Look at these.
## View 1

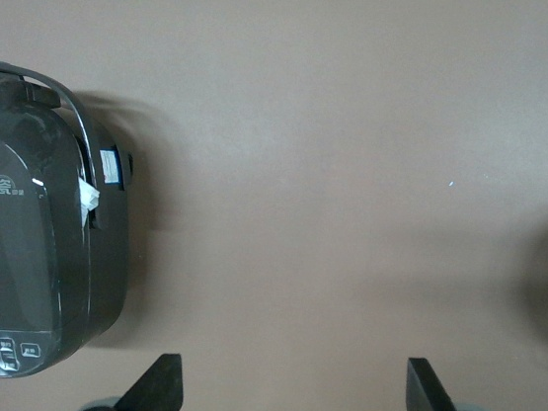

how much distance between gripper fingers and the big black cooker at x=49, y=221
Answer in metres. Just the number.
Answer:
0.405
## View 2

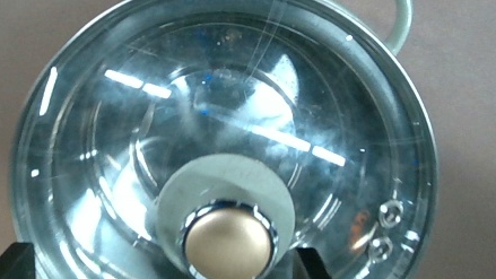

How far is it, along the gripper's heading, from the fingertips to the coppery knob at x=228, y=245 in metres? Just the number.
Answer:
0.023
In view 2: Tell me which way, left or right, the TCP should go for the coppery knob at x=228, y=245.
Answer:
right
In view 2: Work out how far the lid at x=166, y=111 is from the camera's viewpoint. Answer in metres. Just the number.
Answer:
0.332
